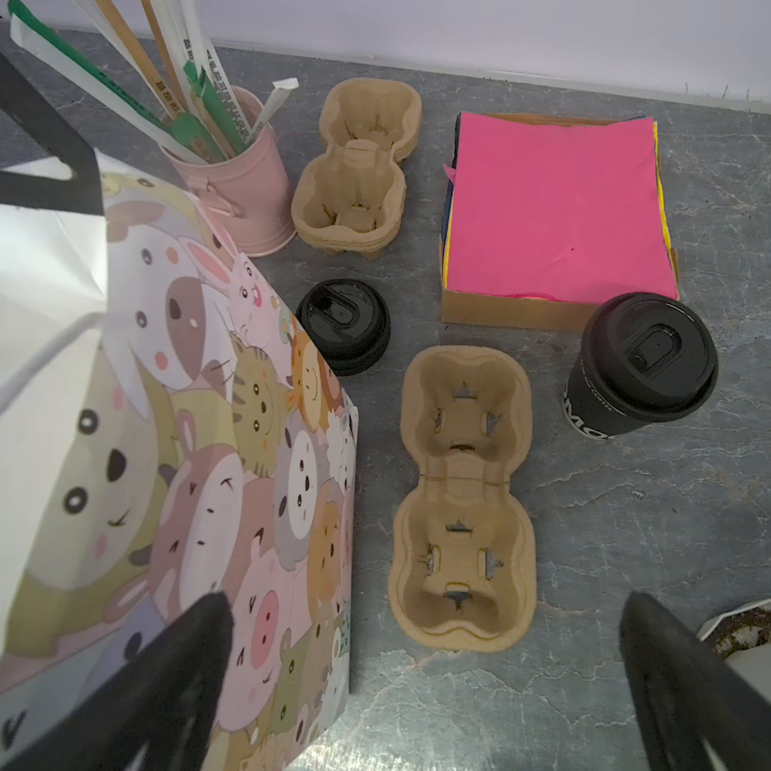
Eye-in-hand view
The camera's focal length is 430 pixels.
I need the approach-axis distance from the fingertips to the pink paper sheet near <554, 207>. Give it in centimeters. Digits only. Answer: 38.8
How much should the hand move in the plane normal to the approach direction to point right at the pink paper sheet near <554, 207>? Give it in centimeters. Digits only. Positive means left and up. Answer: [-12.7, 3.5]
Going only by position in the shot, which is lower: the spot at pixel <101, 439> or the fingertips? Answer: the fingertips
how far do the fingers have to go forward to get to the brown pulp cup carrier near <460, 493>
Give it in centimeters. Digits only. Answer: 19.9
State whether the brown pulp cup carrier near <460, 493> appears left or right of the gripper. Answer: right
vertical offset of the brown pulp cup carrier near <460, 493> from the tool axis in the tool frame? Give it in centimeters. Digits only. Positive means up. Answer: -13.7
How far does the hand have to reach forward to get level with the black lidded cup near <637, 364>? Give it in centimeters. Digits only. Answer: 20.1
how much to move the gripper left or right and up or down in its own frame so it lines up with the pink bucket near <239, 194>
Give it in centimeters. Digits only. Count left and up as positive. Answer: [16.8, 5.0]
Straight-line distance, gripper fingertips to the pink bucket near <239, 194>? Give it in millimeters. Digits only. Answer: 396
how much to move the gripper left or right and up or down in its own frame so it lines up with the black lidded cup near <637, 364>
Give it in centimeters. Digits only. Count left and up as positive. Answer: [-14.3, -3.6]
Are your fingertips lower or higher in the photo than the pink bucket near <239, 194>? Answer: lower
